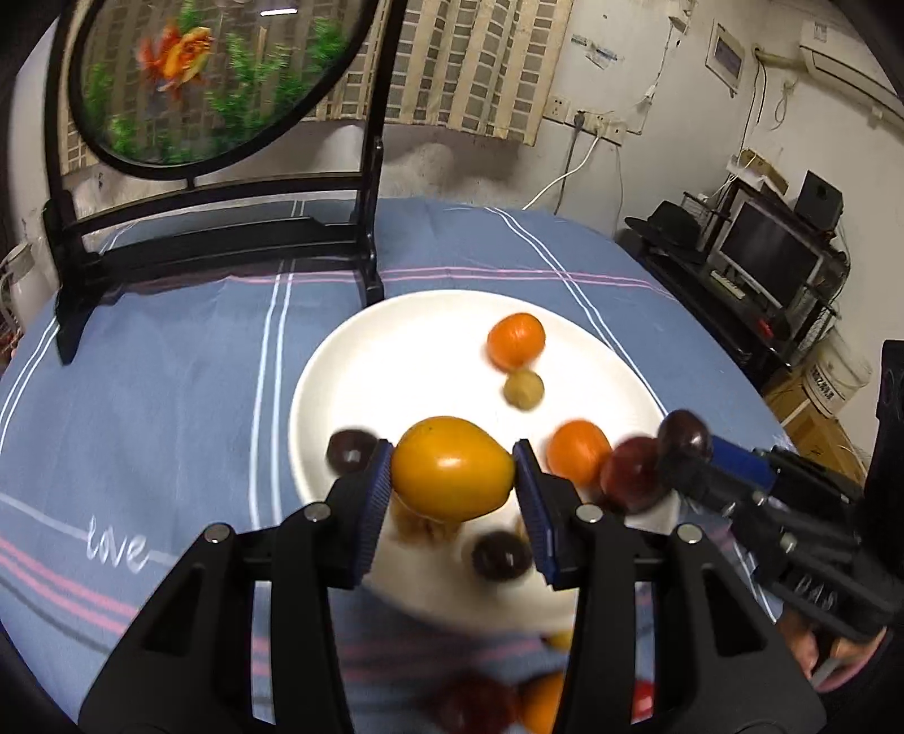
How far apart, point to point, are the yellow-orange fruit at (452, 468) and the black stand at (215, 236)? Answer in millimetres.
Approx. 309 millimetres

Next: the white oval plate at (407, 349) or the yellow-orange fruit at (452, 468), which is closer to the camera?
The yellow-orange fruit

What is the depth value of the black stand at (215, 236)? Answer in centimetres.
Approx. 25.7 centimetres

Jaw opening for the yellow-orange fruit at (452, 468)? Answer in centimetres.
Approx. 4.1 centimetres

